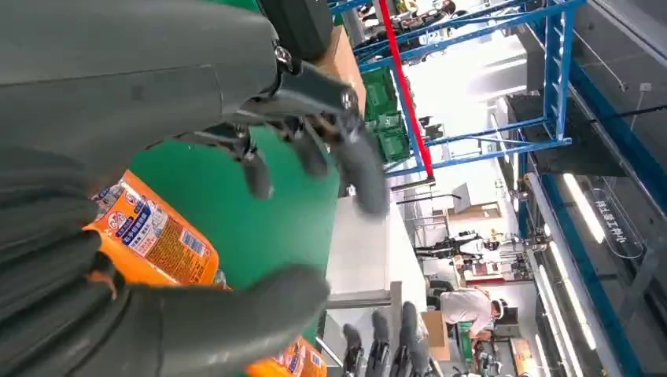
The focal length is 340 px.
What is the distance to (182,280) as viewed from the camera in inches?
11.67

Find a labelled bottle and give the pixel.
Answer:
(149,239)

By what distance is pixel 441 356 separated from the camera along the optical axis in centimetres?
170.3

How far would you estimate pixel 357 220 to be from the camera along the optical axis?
1.541m
